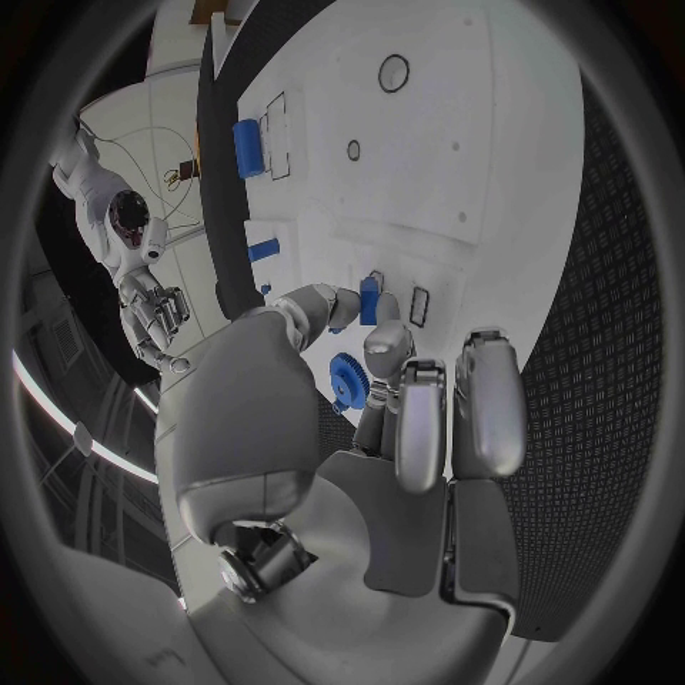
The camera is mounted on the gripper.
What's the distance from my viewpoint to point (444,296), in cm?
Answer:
11
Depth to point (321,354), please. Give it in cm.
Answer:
24
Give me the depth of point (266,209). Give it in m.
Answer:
0.22
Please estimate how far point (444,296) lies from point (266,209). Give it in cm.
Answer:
24
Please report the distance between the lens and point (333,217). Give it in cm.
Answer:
15
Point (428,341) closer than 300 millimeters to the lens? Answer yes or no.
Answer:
yes
